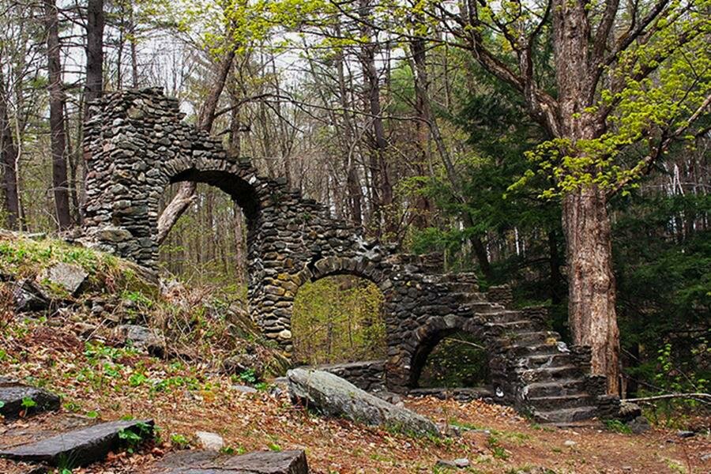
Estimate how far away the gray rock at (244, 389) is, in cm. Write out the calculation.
Endpoints: (231, 387), (257, 391)
Actual size ≈ 29.1 cm
Apparent size = √((257 − 231)² + (391 − 387)²) = 26 px
Focal length ≈ 600 px
Depth = focal length × actual size ÷ apparent size = 600 × 29.1 ÷ 26 = 671.5 cm
